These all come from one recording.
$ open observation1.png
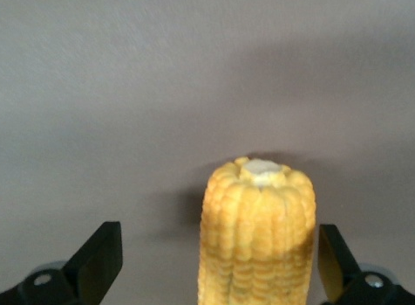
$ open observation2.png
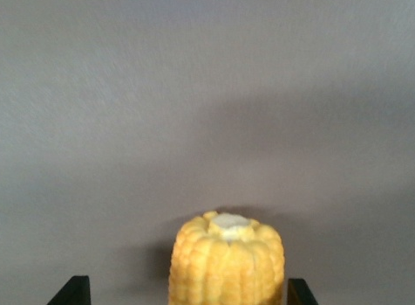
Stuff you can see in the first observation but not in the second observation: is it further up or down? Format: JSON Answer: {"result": "down"}
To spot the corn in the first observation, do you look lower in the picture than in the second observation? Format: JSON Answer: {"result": "no"}
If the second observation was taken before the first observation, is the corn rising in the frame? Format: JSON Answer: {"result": "yes"}
